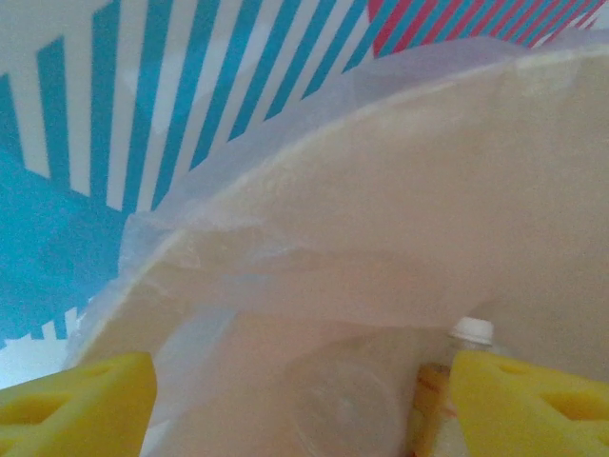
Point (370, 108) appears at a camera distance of 84 mm.
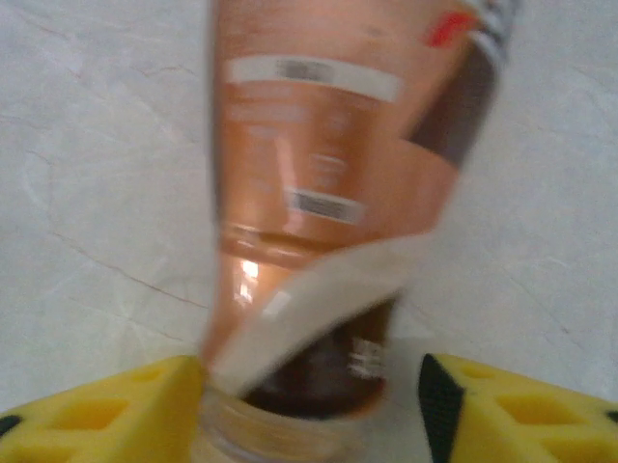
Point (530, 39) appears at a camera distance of 111 mm.
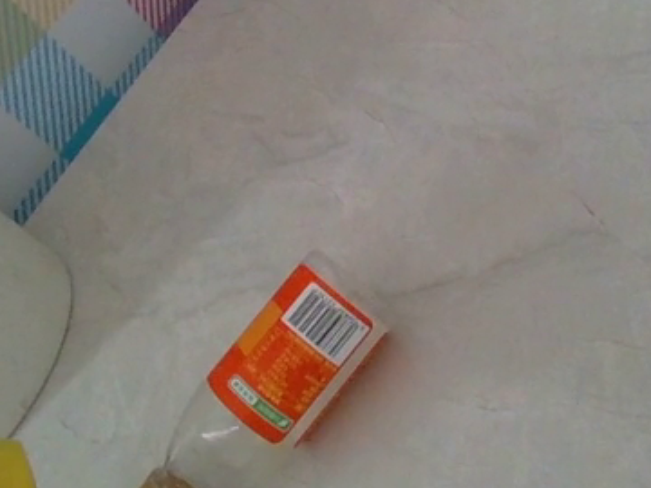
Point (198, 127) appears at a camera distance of 610 mm.
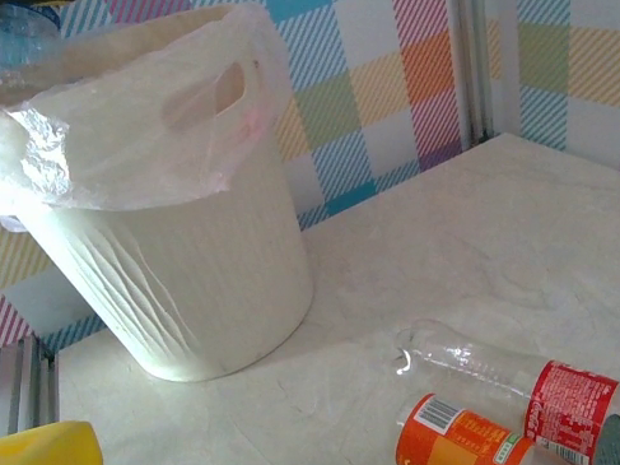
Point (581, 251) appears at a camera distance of 507 mm.
